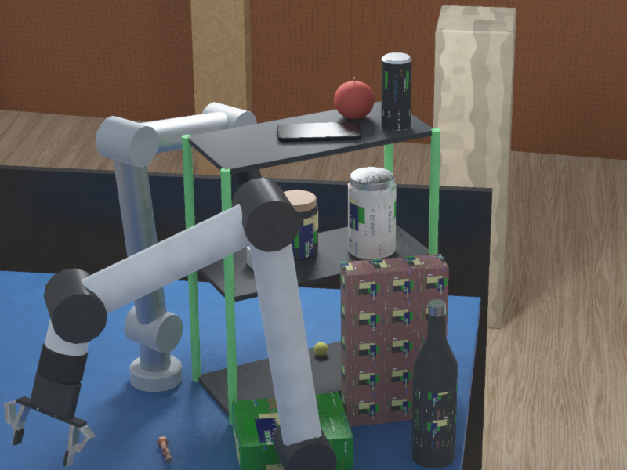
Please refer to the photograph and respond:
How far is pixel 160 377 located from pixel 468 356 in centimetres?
60.2

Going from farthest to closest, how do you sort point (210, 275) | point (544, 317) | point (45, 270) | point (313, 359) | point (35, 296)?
1. point (544, 317)
2. point (45, 270)
3. point (35, 296)
4. point (313, 359)
5. point (210, 275)

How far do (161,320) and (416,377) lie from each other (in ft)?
1.727

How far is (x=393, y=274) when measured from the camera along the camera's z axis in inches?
116.76

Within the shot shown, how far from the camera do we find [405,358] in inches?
119.69

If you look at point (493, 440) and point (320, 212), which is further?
point (493, 440)

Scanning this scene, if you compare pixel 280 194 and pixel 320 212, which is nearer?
pixel 280 194

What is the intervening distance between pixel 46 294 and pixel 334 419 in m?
0.604

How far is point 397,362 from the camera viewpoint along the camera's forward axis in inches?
119.71

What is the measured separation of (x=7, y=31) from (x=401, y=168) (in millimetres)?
1570

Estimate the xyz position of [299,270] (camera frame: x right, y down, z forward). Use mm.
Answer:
(-25, 65, 3088)

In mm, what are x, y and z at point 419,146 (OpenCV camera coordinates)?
(375, -311, 6017)

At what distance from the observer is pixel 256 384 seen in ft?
10.506

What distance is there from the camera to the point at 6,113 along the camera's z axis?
6.353 m

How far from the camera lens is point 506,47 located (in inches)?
173.95

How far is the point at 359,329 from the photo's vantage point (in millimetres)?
2999

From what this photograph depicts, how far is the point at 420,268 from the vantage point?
2975 mm
